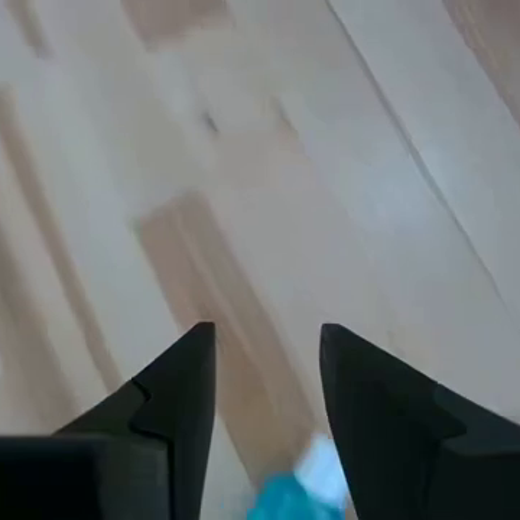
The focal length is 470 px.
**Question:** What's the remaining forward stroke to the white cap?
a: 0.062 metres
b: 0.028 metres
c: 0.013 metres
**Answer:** a

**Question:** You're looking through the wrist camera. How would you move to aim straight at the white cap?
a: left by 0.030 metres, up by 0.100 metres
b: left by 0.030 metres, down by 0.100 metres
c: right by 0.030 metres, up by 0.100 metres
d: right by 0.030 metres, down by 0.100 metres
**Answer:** d

